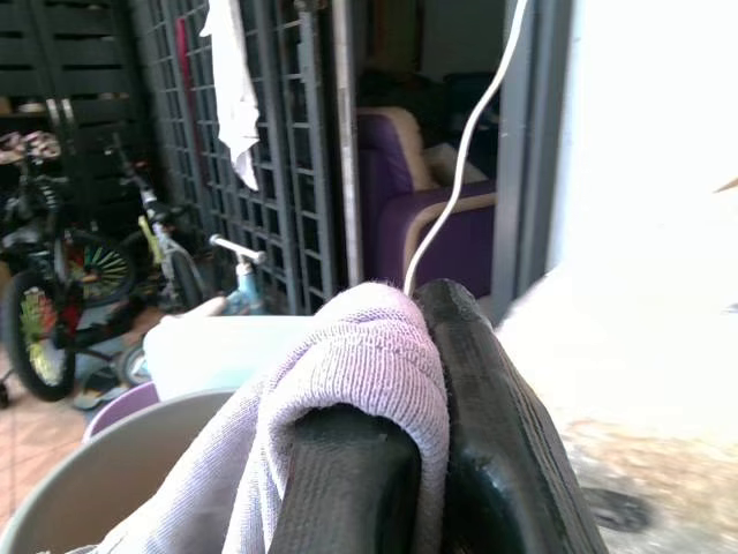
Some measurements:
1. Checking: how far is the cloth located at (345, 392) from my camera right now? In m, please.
0.058m.
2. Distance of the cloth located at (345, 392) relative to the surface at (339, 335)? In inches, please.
They're about 0.4in apart.
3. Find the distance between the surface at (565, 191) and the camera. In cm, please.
75.7cm or so.
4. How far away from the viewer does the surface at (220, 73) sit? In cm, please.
Estimated at 137.9cm.
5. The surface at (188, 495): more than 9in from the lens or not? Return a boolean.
False
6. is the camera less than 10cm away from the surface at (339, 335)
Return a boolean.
True
